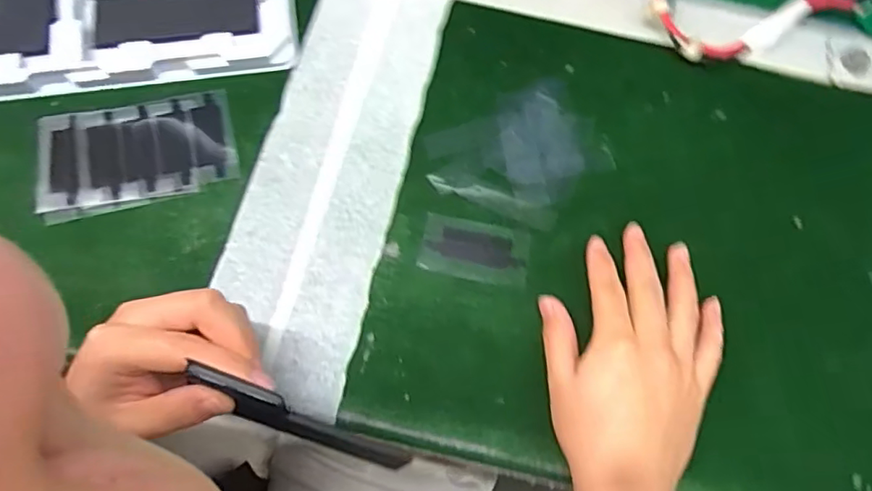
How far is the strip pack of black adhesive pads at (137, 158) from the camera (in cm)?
36.2
